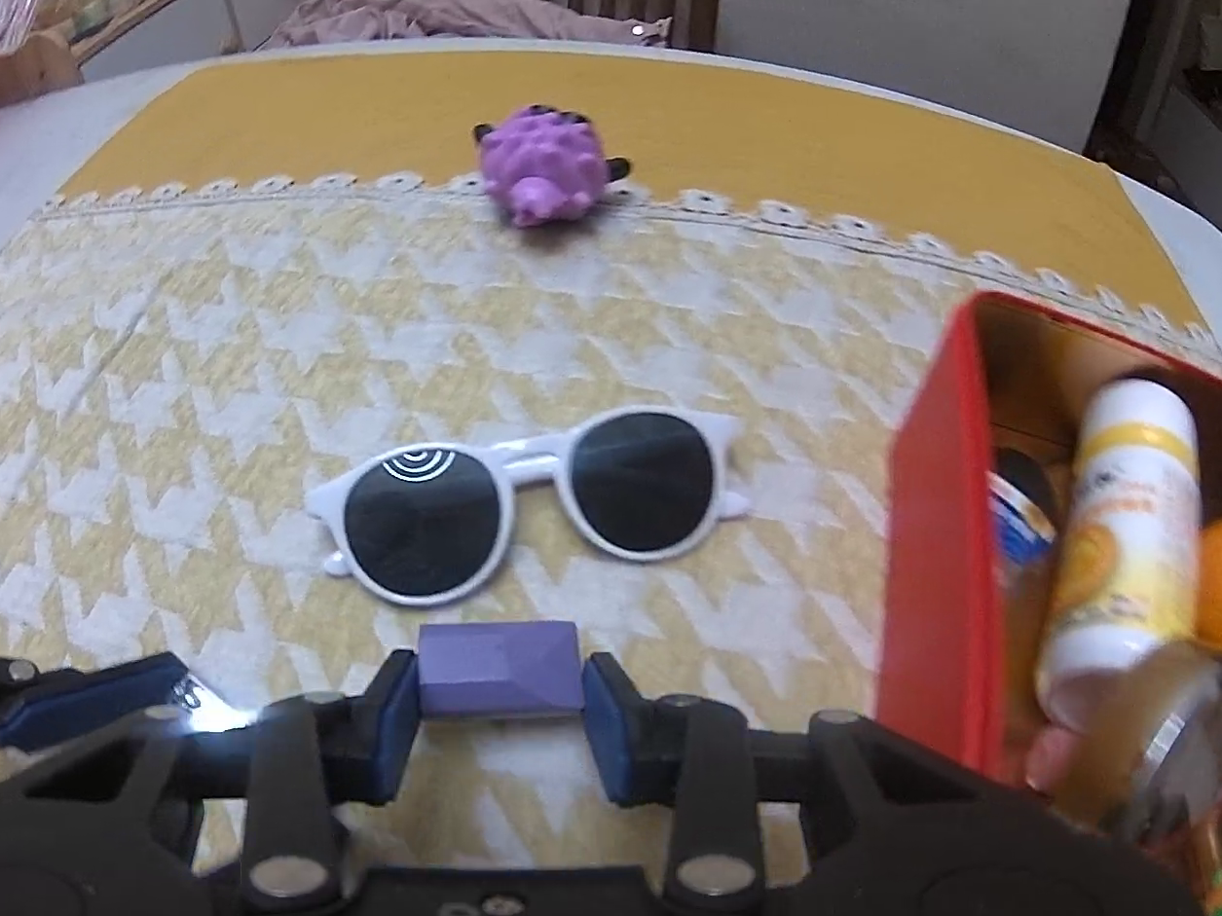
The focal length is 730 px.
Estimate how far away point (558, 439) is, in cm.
19.6
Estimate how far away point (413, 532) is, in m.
0.193
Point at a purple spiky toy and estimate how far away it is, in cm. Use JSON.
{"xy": [541, 178], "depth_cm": 25.9}
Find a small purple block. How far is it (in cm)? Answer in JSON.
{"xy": [499, 669], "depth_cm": 14.0}
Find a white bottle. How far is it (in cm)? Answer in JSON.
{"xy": [1124, 536], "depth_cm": 13.6}
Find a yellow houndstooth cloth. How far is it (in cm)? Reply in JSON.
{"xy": [209, 379], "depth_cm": 25.6}
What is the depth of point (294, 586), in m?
0.204
